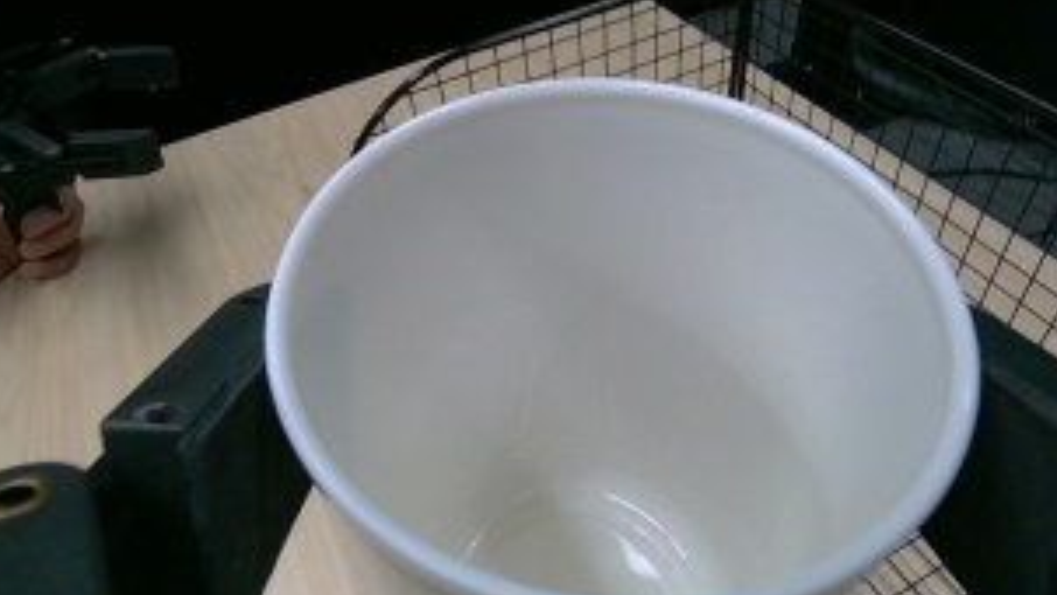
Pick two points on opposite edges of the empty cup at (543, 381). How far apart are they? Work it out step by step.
Real size ≈ 5.9 cm
Endpoints: (271, 381), (978, 381)
Size in the image = 978 − 271 = 707 px
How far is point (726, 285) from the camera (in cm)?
9.5
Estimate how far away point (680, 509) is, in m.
0.13
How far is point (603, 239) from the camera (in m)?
0.10
